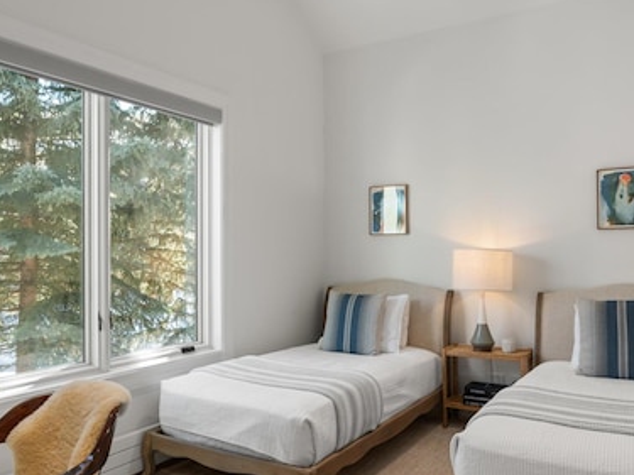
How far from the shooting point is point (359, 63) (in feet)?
15.9

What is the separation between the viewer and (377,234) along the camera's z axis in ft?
15.3

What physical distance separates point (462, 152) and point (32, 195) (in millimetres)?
2935

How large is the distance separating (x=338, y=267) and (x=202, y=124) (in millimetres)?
1716

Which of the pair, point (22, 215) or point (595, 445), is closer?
point (595, 445)

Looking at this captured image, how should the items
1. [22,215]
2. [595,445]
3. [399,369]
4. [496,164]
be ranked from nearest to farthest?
[595,445], [22,215], [399,369], [496,164]

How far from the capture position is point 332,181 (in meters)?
4.92

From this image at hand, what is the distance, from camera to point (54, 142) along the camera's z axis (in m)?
2.93

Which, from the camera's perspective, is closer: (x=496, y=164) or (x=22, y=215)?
(x=22, y=215)

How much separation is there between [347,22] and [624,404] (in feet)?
11.2

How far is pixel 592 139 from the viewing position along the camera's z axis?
392 centimetres

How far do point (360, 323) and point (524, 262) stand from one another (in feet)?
4.00

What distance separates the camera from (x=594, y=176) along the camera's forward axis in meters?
3.90

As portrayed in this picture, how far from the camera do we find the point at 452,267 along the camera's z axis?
13.8 feet

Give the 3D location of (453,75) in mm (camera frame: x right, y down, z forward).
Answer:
(1012, -1196, 4420)

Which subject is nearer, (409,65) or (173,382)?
(173,382)

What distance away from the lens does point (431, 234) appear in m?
4.43

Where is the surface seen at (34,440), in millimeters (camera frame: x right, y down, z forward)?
(-846, 609, 1676)

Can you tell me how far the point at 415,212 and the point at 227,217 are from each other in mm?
1514

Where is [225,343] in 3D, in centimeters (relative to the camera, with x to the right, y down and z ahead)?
(-61, 71, 378)

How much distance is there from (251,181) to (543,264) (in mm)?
2093

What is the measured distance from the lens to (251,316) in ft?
13.2

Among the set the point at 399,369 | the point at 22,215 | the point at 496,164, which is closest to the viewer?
the point at 22,215
